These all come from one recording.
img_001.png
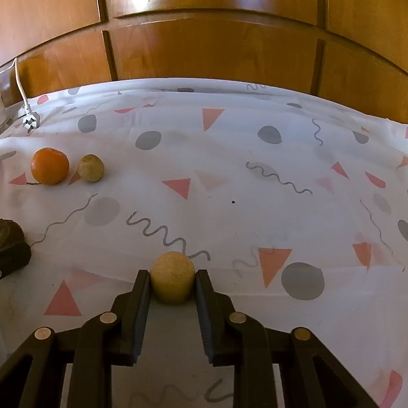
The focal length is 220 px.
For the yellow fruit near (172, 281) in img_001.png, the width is 24 millimetres.
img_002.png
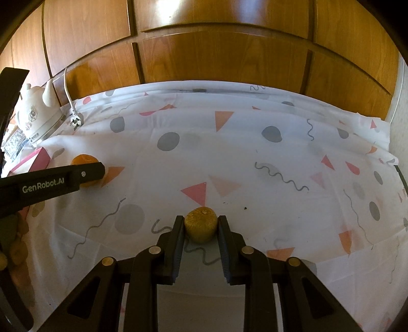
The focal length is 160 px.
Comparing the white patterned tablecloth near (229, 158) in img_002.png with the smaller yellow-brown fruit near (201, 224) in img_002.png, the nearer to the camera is the smaller yellow-brown fruit.
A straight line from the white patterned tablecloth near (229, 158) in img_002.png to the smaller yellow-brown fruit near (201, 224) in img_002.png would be 90 millimetres long.
